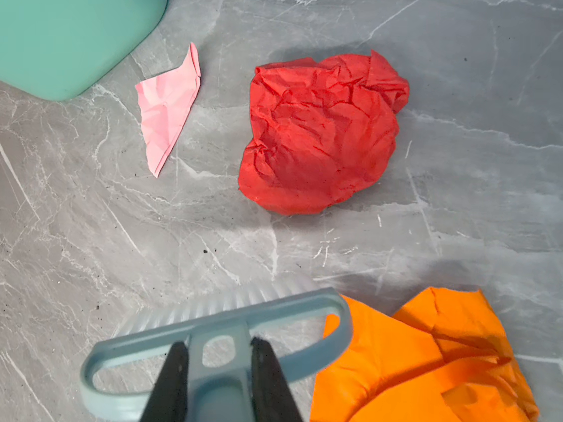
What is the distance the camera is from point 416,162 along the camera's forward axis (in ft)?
0.764

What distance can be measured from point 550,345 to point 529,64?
148 millimetres

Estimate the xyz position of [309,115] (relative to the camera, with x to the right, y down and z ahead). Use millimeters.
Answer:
(17, -61, 227)

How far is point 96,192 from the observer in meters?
0.287

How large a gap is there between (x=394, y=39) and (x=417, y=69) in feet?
0.087

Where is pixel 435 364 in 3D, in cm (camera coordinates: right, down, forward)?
(7.7, 7.4, 20.7)

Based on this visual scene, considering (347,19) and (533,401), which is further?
(347,19)

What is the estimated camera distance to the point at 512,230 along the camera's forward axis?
0.718ft

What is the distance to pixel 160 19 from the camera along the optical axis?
291mm

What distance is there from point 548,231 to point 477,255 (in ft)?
0.118

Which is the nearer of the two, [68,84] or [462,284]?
[462,284]

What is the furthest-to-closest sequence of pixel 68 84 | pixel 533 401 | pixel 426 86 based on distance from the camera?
pixel 68 84 > pixel 426 86 > pixel 533 401

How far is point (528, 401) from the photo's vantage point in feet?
0.661

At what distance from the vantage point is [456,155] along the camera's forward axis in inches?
9.00

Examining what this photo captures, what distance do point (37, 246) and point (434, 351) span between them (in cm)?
32.7

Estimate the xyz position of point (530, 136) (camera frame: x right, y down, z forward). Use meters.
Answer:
(0.141, -0.043, 0.222)

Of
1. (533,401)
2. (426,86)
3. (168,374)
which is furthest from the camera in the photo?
(426,86)

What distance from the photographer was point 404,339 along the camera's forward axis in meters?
0.208

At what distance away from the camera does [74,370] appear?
10.61 inches

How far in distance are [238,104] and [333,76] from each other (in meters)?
0.081

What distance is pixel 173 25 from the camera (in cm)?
29.2

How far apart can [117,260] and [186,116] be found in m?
0.130

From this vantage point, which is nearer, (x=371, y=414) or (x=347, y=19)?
(x=371, y=414)
